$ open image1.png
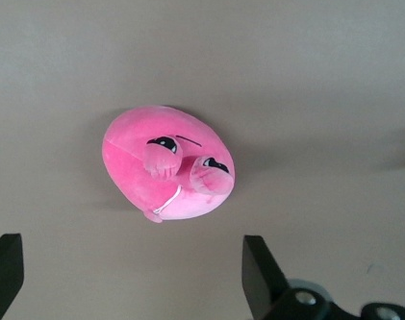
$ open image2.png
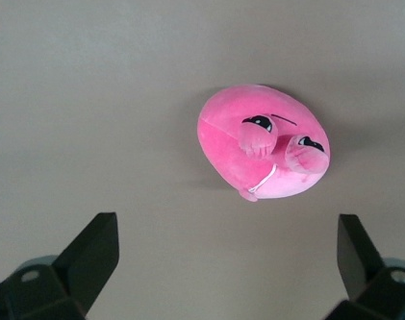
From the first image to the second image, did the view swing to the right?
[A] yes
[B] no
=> [B] no
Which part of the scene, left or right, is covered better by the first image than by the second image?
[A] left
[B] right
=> [B] right
